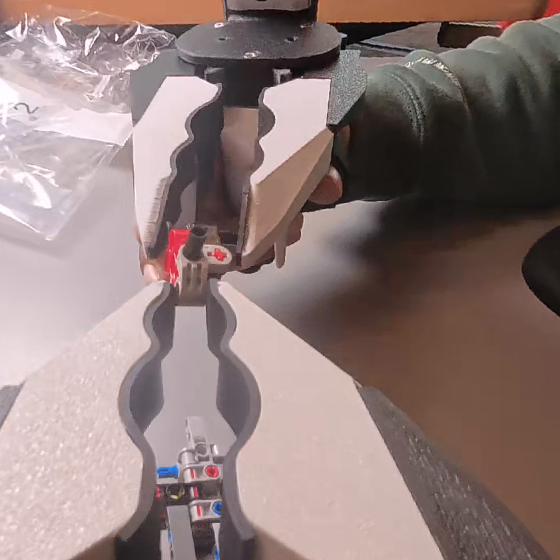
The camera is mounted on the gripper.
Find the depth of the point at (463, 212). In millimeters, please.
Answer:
429 millimeters
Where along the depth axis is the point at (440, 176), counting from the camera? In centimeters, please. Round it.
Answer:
39 centimeters
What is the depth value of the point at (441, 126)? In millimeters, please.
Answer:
371 millimeters
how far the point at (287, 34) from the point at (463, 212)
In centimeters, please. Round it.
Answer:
22 centimeters
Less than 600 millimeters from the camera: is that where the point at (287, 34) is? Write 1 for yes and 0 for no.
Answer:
1
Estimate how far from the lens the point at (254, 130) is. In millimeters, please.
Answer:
249 millimeters
